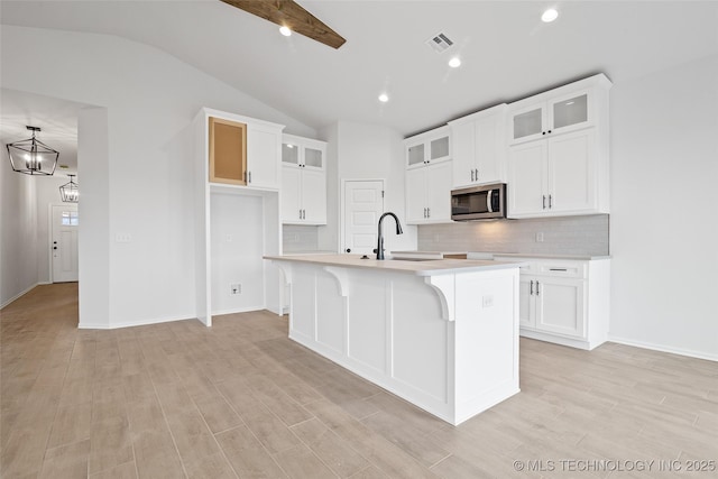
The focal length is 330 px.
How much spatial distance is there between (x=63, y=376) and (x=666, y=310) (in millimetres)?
5300

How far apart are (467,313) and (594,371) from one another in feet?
5.10

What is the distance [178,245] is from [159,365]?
6.78 ft

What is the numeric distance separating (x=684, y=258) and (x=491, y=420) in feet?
8.57

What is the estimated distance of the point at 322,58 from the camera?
158 inches

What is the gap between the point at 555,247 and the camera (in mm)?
3867

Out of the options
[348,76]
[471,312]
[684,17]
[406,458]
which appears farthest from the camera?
[348,76]

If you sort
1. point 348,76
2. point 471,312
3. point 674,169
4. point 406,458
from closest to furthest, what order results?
point 406,458 → point 471,312 → point 674,169 → point 348,76

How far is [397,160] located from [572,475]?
4560 mm

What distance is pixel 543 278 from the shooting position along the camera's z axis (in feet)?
11.5

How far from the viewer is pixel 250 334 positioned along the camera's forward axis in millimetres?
3816

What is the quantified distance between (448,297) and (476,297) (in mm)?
285

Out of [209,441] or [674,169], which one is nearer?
[209,441]

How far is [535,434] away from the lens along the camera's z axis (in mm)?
1795

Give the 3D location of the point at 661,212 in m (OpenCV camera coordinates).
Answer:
(2.87, -0.26, 3.17)

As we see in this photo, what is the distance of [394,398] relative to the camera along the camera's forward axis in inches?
87.2

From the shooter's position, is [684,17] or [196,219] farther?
[196,219]

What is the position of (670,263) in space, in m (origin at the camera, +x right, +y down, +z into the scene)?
(2.91, 0.22, 3.13)

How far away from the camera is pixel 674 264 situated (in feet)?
10.2

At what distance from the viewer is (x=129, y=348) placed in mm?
3369

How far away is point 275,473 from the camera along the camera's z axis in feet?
4.99

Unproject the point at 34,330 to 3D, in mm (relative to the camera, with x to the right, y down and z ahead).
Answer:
(-3914, 1095, 4031)

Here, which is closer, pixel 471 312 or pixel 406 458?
pixel 406 458
